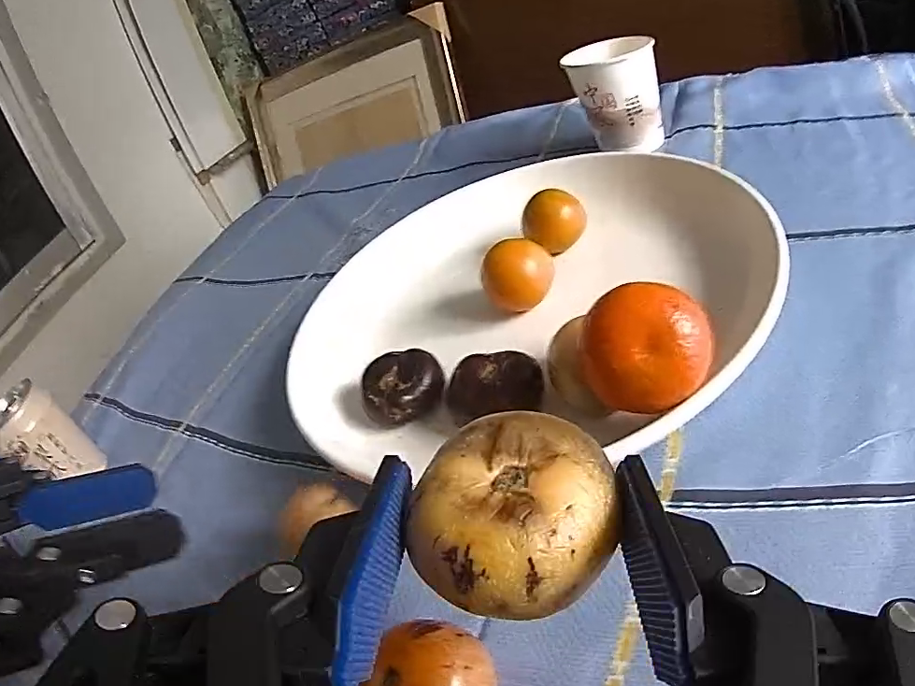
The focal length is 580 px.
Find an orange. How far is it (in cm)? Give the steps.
Pixel: (649, 339)
Edge pixels: (580, 348), (713, 348)
Apparent span = 713 − 580 = 133 px
True span ≈ 4.5 cm
Distance from the camera = focal length × true span ÷ apparent span = 580 × 4.5 ÷ 133 = 19.6 cm
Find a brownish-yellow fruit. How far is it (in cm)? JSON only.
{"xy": [513, 512], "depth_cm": 10.3}
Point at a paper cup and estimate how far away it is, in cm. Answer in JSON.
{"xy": [612, 74], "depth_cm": 38.5}
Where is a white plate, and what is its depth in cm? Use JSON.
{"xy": [675, 221], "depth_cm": 31.7}
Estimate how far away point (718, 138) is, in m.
0.409
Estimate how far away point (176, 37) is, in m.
1.241
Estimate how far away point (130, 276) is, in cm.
121.2
